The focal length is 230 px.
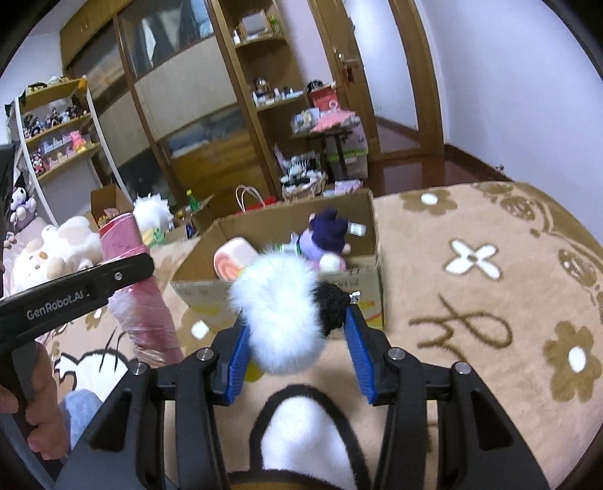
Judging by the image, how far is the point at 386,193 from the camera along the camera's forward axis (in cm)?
145.9

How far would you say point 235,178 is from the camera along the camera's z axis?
1.468 m

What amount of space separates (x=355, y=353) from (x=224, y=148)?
5.054 feet

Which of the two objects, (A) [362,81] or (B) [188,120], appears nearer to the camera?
(B) [188,120]

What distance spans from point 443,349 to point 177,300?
17.10 inches

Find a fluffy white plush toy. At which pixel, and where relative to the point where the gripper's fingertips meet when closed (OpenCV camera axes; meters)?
[279, 305], offset (-0.010, -0.013, -0.033)

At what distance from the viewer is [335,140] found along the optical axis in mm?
1213

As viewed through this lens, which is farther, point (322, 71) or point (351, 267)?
point (322, 71)

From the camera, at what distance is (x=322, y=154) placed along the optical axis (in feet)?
5.075

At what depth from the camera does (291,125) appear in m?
1.273

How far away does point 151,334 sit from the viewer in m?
0.136

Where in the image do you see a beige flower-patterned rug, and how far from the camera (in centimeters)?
(490, 302), 20.7 centimeters

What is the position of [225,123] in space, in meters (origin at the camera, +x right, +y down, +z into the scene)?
(-0.476, -0.805, 1.263)

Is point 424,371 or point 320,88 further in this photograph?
point 320,88

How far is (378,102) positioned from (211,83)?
1332 mm

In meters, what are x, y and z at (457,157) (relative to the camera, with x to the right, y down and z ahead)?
(1.400, -0.830, 1.613)

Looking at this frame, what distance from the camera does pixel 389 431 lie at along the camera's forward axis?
4.6 cm

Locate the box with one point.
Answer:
(359, 286)

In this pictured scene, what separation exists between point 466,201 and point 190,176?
160.2 cm

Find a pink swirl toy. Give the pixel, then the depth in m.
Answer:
[234, 260], 0.320 m

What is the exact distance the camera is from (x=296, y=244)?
1.046 feet
